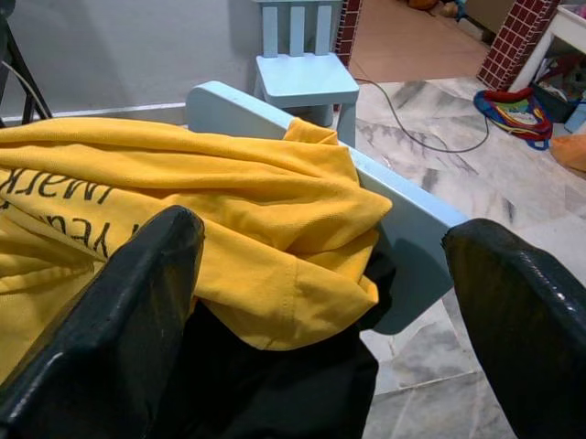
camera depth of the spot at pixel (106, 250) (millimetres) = 224
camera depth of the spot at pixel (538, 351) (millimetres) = 66
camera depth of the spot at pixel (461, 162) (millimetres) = 1346
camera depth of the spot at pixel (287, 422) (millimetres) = 237
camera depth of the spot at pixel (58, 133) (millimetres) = 264
